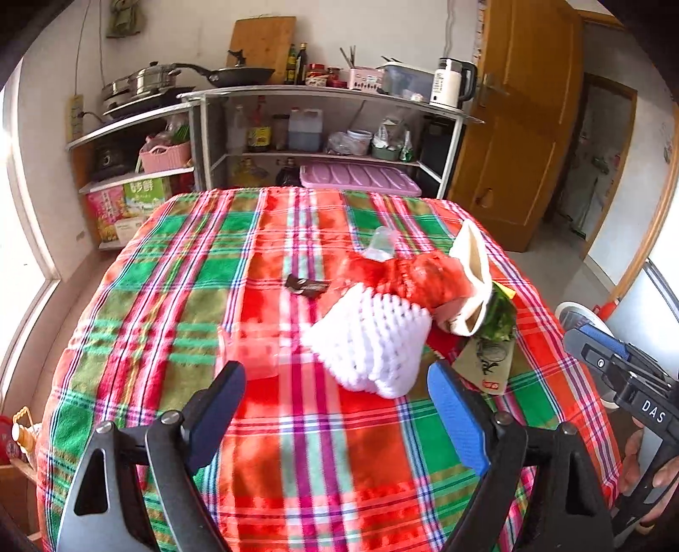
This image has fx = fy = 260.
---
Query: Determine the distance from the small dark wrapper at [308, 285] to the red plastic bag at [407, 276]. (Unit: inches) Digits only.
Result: 3.8
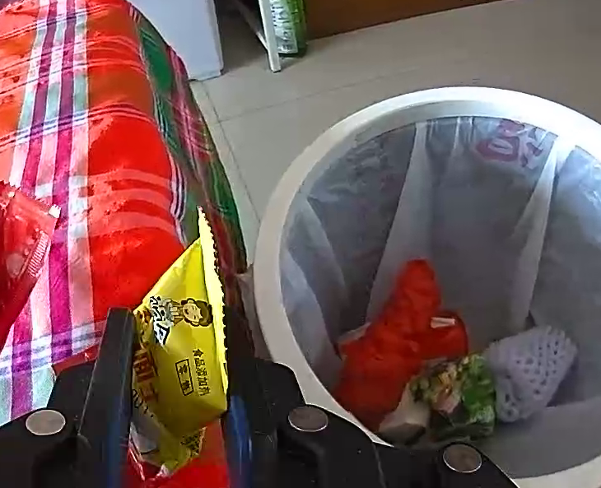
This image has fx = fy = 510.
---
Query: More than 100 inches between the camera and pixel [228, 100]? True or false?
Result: false
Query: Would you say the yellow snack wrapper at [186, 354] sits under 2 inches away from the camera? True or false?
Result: false
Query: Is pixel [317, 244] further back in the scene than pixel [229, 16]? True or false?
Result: false
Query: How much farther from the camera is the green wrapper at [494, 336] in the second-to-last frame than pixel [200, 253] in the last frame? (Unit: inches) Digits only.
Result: 3.1
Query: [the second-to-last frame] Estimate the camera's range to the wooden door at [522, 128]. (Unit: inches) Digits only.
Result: 34.5
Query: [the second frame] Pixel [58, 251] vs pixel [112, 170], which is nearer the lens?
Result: pixel [58, 251]
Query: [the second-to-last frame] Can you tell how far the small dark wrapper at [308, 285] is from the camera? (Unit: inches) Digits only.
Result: 9.7
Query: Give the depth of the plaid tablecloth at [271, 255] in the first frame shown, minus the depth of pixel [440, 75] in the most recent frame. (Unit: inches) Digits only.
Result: -32.9
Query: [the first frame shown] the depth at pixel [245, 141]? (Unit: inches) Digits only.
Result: 40.4
